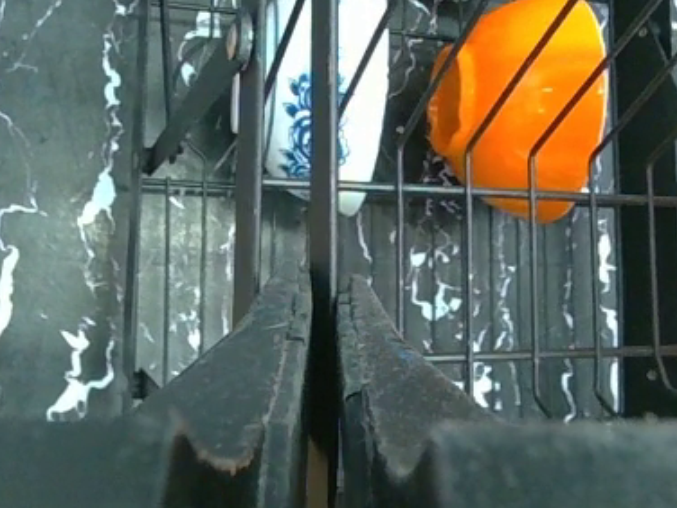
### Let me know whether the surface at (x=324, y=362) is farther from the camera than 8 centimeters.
Yes

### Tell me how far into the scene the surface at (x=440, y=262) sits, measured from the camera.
44.6 centimeters

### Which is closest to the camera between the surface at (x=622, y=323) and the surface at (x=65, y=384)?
The surface at (x=65, y=384)

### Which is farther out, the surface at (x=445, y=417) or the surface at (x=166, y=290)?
The surface at (x=166, y=290)

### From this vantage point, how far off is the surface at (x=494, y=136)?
36.1 centimeters

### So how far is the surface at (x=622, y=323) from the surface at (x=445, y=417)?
43.7 centimeters

